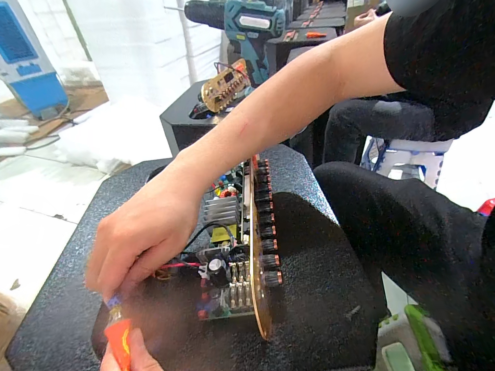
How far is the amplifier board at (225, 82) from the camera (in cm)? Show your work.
Edges: (202, 101), (245, 62)
Real size ≈ 16.0 cm
Apparent size = √((245 − 202)² + (101 − 62)²) = 58 px
Focal length ≈ 240 px
Distance from the camera = focal length × real size ÷ apparent size = 240 × 16.0 ÷ 58 = 66.2 cm
